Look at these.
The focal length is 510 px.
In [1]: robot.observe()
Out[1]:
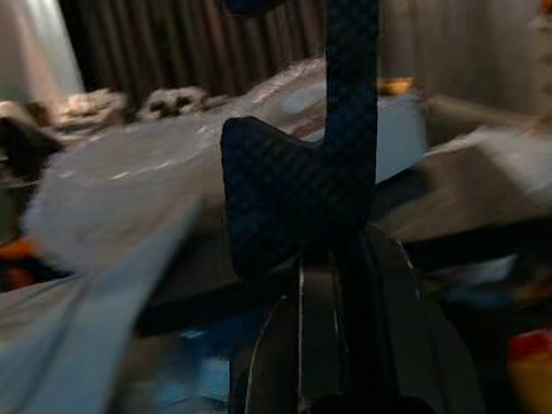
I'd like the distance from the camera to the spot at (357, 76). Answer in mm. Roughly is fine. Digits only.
82
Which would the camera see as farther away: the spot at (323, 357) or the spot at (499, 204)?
spot at (499, 204)
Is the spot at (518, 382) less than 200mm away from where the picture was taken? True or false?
False
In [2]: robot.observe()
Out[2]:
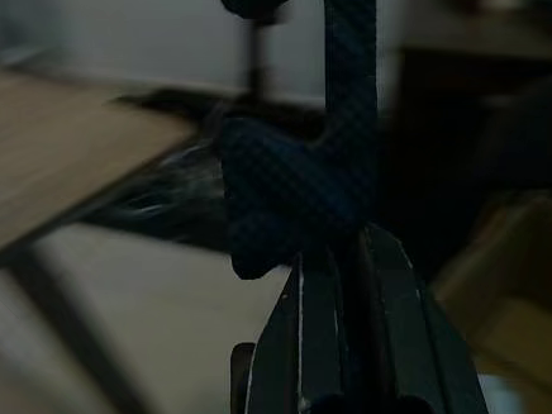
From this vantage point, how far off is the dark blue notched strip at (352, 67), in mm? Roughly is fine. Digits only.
85
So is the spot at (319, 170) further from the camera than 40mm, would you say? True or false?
True
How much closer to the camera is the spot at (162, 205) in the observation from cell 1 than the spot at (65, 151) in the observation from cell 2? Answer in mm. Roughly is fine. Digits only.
152
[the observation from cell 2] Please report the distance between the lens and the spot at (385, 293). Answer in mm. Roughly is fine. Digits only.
80
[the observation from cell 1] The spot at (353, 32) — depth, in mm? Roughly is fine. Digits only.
80
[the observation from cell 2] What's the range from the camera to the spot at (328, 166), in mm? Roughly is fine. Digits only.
89
